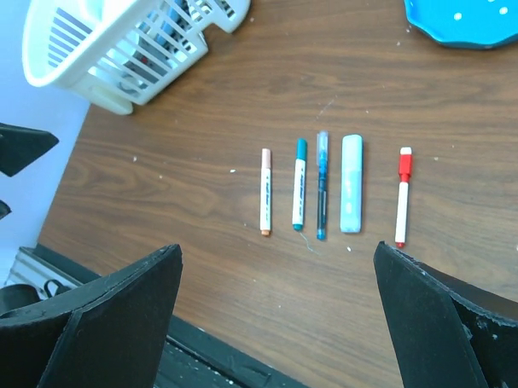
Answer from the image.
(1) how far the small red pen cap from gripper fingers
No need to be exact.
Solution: 271 mm
